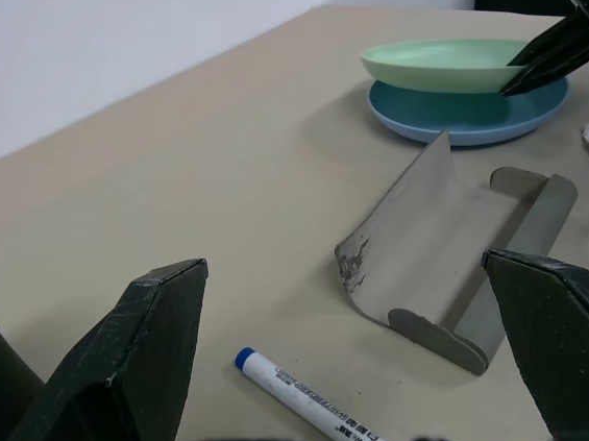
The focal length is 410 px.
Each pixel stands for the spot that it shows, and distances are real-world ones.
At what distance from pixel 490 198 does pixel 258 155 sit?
0.214 metres

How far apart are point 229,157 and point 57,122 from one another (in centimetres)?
34.0

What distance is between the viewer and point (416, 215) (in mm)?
276

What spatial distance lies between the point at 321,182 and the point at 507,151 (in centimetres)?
15.6

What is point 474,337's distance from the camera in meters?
0.193

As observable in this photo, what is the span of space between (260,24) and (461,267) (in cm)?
67.7

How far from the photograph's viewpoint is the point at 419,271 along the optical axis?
0.258 metres

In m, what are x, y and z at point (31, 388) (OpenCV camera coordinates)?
(-0.114, 0.073, 0.179)

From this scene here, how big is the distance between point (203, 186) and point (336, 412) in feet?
0.812

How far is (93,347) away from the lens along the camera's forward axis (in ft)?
0.208

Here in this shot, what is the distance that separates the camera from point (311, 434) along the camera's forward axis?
0.193m

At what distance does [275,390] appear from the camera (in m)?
0.204

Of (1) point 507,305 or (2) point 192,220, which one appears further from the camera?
(2) point 192,220

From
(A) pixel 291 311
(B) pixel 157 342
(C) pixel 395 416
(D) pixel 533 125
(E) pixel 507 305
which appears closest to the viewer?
(B) pixel 157 342

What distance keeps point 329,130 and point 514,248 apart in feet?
0.762

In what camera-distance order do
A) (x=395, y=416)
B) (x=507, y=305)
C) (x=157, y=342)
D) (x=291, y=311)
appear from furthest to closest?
(x=291, y=311) > (x=395, y=416) > (x=507, y=305) > (x=157, y=342)

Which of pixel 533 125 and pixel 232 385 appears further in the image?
pixel 533 125

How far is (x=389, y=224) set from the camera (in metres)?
0.259

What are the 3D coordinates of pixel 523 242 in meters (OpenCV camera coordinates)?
(0.132, 0.013, 0.232)

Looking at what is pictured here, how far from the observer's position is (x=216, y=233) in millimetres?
322

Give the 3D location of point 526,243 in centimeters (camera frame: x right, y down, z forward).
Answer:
(13.4, 1.3, 23.1)

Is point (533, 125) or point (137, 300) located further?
point (533, 125)

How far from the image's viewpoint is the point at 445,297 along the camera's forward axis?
0.240m
